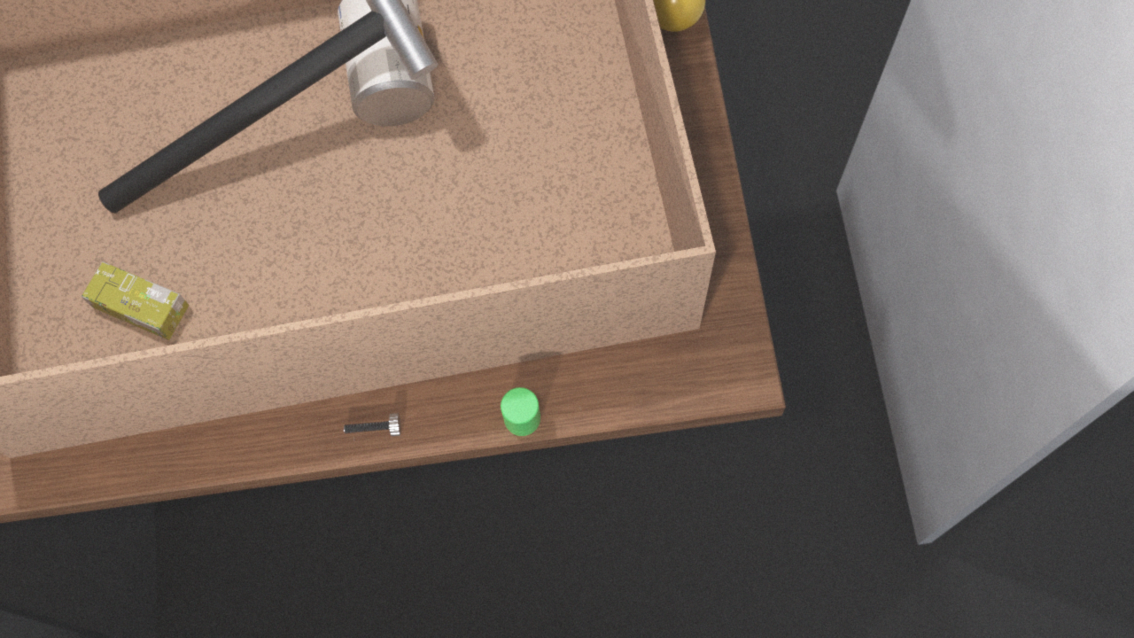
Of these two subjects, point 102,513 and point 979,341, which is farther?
point 102,513

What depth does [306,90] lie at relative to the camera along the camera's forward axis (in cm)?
120.9

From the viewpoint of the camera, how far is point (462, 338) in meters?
1.03

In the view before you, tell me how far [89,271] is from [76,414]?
0.17 metres

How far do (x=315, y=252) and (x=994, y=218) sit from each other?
2.407 feet

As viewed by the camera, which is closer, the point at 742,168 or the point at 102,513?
the point at 102,513

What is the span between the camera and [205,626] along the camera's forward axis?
1870mm

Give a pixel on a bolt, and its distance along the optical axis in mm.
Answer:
(378, 425), 1085 mm

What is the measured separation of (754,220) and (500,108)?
0.94 m

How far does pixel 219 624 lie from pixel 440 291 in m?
0.95

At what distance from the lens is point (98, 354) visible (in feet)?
3.69

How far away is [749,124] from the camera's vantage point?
6.981 feet

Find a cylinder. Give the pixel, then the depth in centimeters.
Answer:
(520, 411), 105.8 centimeters

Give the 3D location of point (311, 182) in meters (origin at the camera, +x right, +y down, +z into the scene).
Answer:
(-0.233, -0.125, 1.176)

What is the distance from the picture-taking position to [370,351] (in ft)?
3.35

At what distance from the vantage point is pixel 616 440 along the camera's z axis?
194.9 centimetres

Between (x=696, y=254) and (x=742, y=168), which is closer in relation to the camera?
(x=696, y=254)

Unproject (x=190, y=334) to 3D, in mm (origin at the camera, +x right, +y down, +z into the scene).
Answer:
(-329, 14, 1128)

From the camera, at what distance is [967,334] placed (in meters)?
1.54
